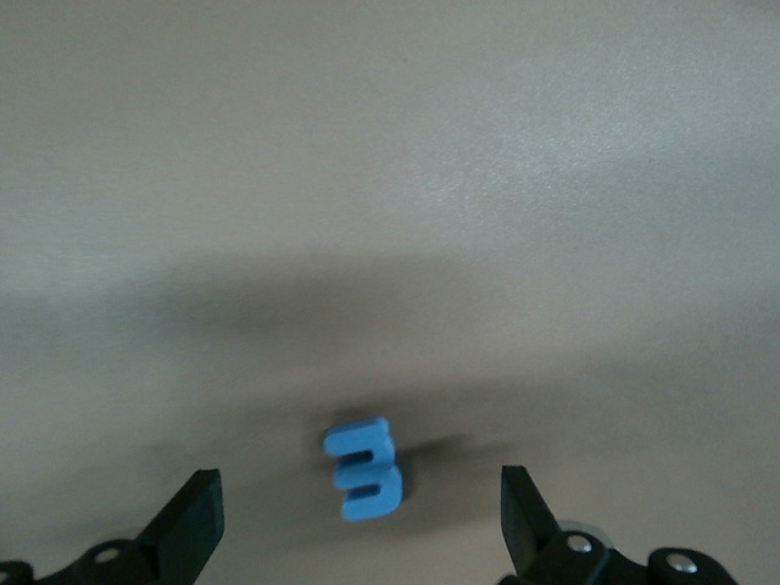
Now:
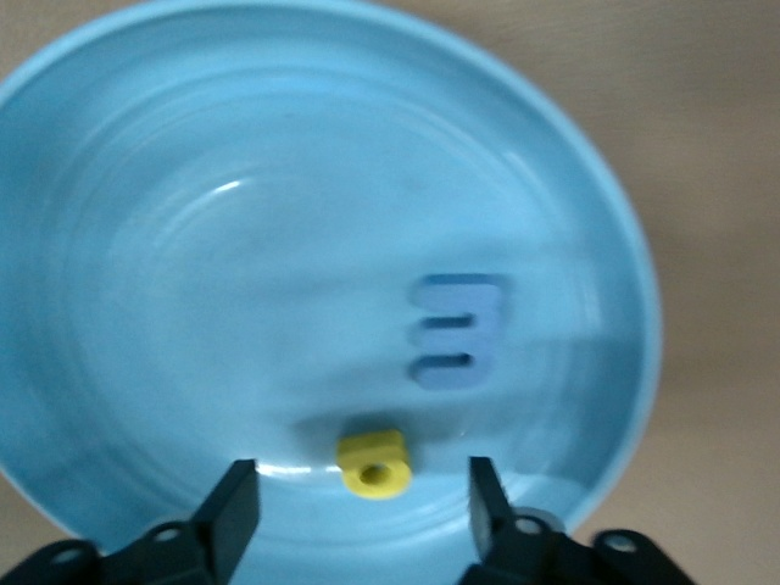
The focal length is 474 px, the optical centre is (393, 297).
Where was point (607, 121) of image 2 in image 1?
out of view
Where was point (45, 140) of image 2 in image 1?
out of view
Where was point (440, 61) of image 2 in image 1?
out of view
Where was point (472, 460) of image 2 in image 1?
on the gripper
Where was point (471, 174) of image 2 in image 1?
out of view
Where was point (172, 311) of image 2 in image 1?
out of view
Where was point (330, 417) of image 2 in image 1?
out of view
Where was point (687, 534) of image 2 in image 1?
out of view
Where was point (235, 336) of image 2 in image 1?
out of view
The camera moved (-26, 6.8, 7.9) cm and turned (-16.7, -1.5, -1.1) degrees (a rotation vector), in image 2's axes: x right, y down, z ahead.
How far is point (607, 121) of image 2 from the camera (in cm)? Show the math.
Same point in image 1: out of view, so can't triangulate
Estimated depth ≈ 12.5 cm
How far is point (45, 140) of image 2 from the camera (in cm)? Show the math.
Same point in image 1: out of view, so can't triangulate
Estimated depth ≈ 11.2 cm
